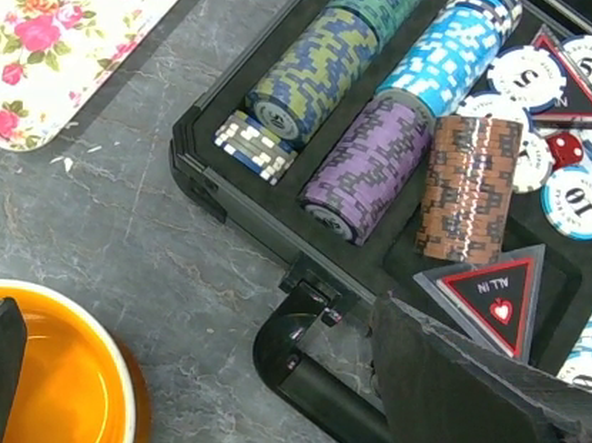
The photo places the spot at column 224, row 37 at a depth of 38.4 centimeters.
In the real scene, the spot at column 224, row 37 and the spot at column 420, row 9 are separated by 11.5 centimeters, point to point.
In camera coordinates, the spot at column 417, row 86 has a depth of 32.8 centimeters.
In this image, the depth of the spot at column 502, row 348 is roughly 32.0 centimeters.
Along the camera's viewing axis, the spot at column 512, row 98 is 35.3 centimeters out.
